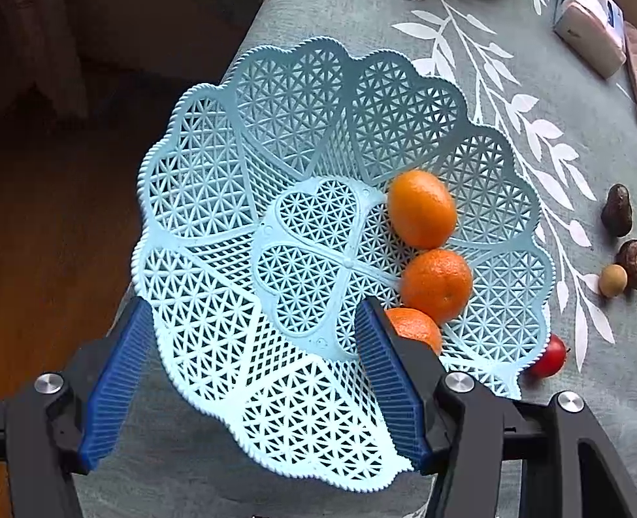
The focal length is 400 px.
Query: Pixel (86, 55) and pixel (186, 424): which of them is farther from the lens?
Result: Pixel (86, 55)
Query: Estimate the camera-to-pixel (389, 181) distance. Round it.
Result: Approx. 9 inches
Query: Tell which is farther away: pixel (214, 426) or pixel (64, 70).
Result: Pixel (64, 70)
